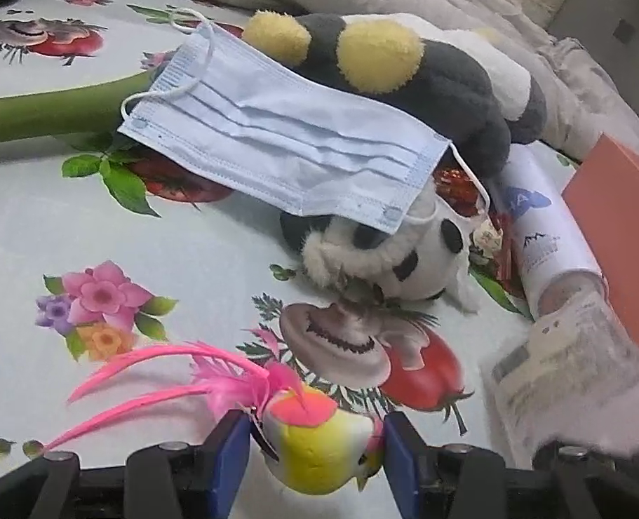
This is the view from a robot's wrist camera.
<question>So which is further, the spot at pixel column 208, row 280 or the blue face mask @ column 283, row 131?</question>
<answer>The blue face mask @ column 283, row 131</answer>
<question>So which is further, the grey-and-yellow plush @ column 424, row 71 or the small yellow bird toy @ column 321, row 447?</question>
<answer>The grey-and-yellow plush</answer>
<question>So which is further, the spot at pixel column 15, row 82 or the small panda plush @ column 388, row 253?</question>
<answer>The spot at pixel column 15, row 82</answer>
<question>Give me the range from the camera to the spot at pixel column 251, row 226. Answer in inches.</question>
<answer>Roughly 11.4in</answer>
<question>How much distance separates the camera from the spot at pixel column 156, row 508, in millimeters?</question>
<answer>Roughly 74mm</answer>
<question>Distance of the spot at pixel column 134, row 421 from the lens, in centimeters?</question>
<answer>Roughly 17.4cm</answer>
